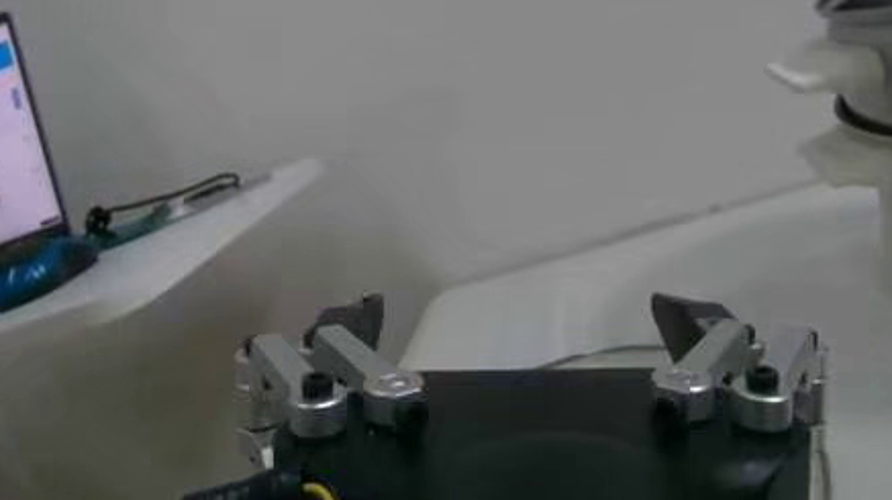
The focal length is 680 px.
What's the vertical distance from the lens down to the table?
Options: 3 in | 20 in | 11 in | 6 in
11 in
